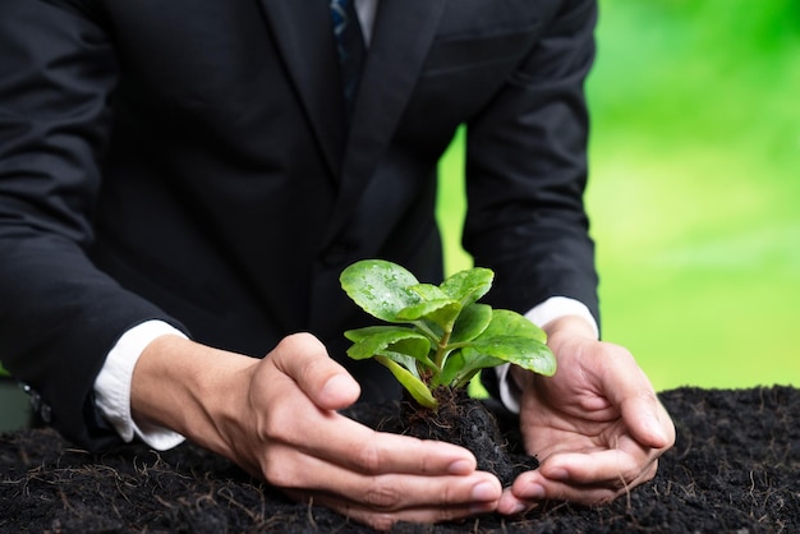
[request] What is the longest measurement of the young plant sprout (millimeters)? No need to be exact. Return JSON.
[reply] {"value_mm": 120}
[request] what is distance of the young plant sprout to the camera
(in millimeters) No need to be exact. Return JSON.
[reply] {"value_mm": 887}
